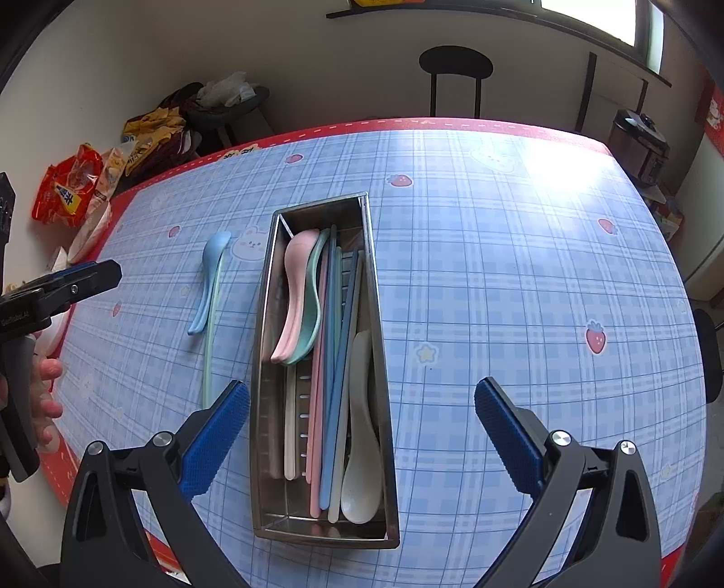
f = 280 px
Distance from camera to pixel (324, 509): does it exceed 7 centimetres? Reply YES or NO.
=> YES
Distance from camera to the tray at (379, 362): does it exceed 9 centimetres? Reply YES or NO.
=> YES
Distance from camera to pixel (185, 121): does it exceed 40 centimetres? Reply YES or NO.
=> YES
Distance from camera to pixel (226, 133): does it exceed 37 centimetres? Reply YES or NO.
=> YES
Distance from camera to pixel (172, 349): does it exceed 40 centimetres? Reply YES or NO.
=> NO
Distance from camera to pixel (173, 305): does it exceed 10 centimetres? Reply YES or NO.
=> YES
